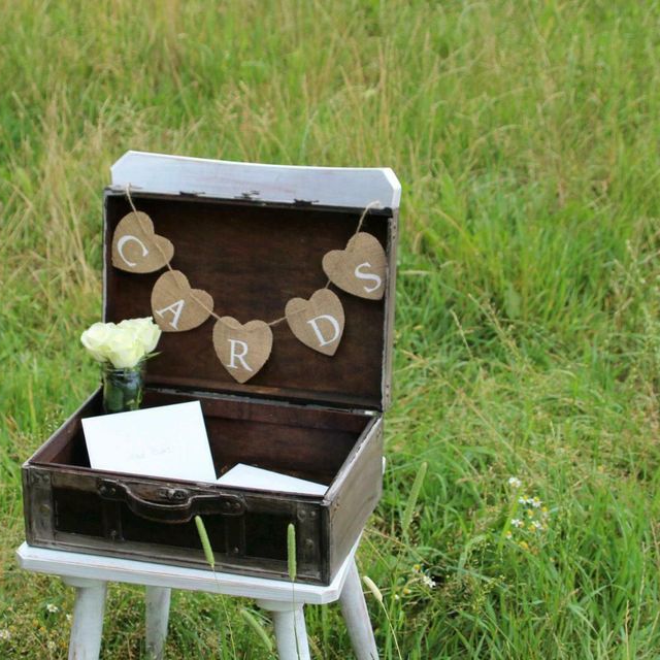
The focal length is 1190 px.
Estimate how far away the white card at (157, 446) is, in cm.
243.6
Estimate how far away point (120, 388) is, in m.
2.475
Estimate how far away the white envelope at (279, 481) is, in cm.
250.8
